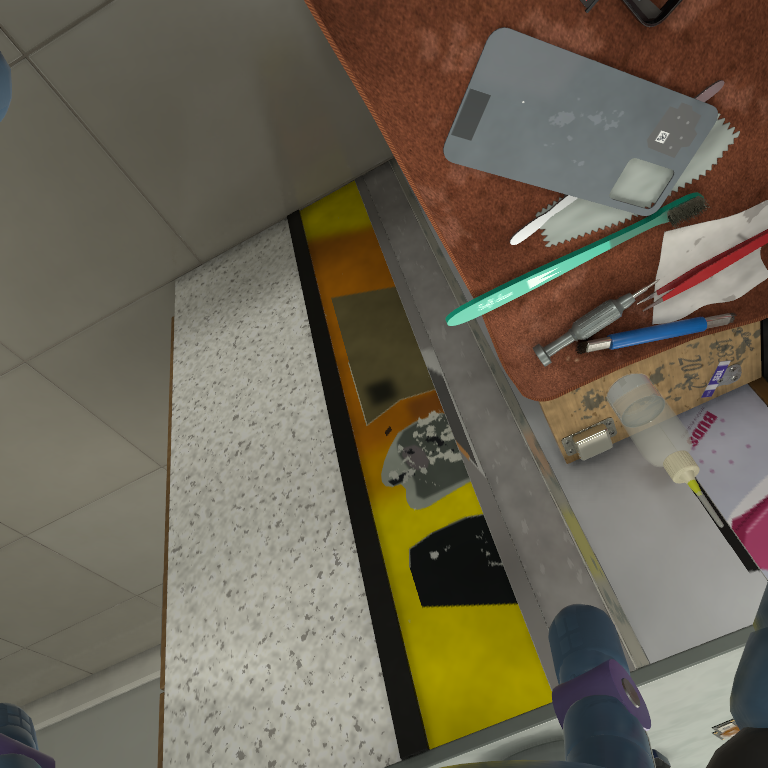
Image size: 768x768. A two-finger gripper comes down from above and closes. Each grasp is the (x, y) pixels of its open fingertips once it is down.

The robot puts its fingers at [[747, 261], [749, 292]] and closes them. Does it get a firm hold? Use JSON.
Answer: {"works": false, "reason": "misses"}

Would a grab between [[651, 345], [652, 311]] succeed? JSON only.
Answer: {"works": true}

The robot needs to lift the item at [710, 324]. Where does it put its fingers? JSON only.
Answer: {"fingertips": [[650, 343], [658, 312]]}

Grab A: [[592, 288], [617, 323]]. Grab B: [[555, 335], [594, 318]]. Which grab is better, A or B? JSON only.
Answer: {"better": "A", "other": "too_narrow"}

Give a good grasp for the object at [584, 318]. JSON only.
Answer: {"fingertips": [[559, 302], [578, 353]]}

